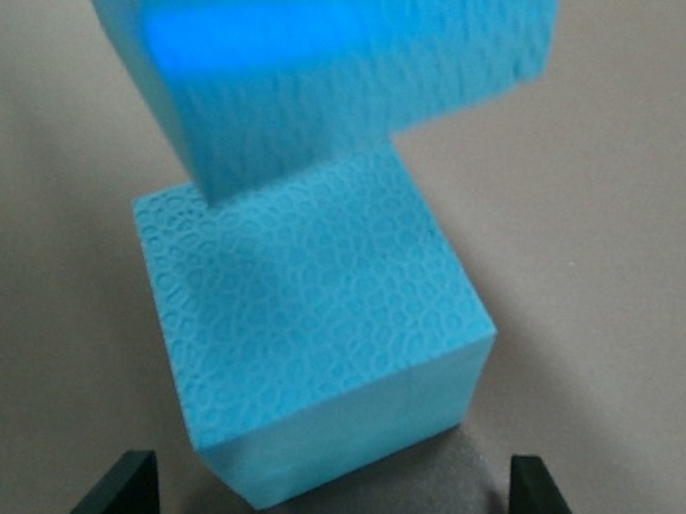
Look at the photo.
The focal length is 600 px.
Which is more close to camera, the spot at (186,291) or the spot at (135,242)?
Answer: The spot at (186,291).
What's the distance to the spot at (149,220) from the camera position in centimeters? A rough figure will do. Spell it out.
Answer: Thirteen centimetres.
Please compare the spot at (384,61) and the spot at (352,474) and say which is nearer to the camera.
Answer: The spot at (384,61).
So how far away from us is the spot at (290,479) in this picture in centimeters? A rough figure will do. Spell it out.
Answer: Fourteen centimetres.
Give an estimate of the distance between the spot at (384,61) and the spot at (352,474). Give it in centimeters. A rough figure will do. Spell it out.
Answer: Eleven centimetres.
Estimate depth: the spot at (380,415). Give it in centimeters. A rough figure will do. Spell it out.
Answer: Thirteen centimetres.
